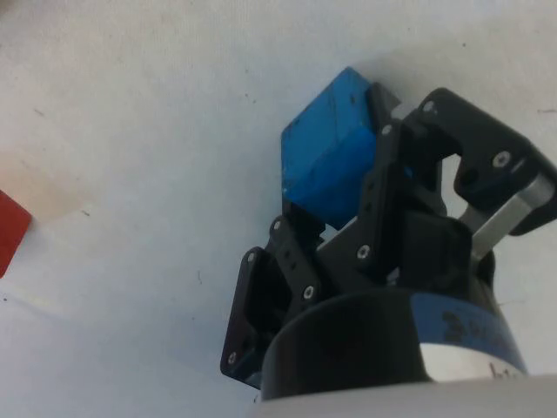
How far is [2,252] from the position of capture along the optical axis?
284 millimetres

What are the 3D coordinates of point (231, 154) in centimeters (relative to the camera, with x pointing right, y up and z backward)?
(-2.6, 3.4, -28.1)

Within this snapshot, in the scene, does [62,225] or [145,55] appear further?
[62,225]

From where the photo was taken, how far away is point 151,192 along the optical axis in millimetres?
300

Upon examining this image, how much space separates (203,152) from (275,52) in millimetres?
68

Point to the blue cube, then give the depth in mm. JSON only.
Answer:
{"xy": [319, 151], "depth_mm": 234}

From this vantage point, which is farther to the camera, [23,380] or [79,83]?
[23,380]

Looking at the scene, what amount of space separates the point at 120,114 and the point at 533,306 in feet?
0.996

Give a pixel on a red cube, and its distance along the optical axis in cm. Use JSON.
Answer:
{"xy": [10, 232], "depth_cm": 29.4}

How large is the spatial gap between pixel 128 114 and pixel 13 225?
0.321 feet

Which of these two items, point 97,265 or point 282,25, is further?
point 97,265

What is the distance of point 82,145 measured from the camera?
27.7 cm

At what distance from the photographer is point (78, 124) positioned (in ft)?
0.877

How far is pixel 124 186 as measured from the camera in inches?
11.70

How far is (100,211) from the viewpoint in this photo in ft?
1.017

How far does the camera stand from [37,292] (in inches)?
14.31

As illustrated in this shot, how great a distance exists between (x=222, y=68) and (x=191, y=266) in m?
0.145

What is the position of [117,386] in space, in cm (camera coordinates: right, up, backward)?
(-14.0, -14.4, -45.7)

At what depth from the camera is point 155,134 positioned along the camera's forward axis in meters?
0.272
